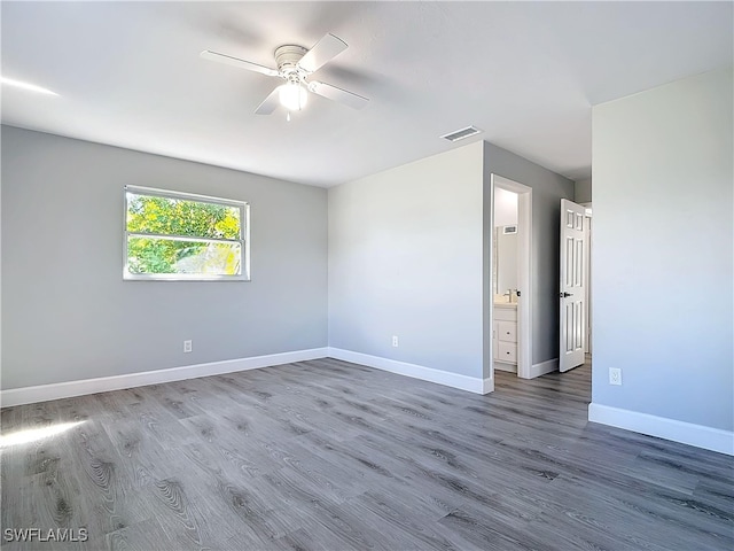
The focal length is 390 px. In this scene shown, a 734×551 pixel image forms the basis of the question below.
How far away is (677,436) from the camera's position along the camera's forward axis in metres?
2.62

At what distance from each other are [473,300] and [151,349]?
3374 mm

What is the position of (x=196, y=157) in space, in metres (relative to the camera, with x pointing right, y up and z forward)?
(-1.87, 1.29, 4.32)

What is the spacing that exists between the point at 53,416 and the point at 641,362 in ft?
14.8

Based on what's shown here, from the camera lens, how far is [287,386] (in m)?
4.07

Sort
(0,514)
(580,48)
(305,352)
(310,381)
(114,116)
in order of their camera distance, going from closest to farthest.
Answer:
(0,514)
(580,48)
(114,116)
(310,381)
(305,352)

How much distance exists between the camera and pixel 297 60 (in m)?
2.26

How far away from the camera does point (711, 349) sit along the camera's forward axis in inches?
98.3

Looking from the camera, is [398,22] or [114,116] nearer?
[398,22]

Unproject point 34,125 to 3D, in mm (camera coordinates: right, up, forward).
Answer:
(-2879, 1298, 3414)

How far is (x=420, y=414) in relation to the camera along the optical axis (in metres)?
3.19

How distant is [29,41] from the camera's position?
2.18 m

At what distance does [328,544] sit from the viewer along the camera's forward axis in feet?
5.27

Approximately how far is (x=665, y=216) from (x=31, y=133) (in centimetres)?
519

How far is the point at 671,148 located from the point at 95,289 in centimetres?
497

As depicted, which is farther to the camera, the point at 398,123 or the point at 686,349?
the point at 398,123

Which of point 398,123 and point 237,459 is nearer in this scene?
point 237,459

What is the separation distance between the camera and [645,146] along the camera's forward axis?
2795mm

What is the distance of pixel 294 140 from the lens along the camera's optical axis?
147 inches

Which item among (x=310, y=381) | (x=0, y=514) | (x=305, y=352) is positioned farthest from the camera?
(x=305, y=352)

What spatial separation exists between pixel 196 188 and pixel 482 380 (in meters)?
3.73

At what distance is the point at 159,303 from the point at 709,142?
4.88 m

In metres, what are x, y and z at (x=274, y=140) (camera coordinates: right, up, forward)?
(-0.88, 1.28, 3.74)
